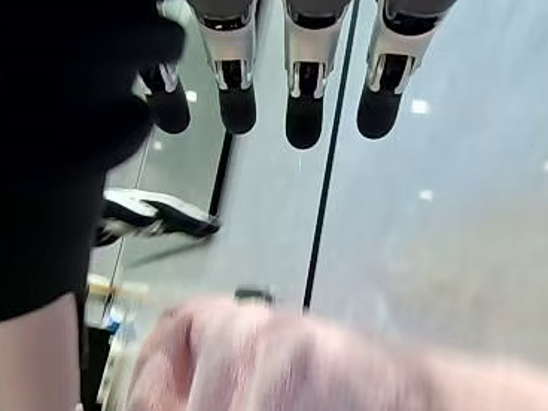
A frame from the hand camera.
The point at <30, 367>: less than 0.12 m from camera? yep
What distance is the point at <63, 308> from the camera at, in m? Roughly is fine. approximately 0.07 m
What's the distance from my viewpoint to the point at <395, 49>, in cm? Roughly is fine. approximately 15 cm
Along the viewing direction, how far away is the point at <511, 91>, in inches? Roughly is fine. approximately 12 in
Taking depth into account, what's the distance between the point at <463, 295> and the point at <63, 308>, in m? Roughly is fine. approximately 0.24 m
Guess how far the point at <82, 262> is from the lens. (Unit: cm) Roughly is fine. approximately 8 cm
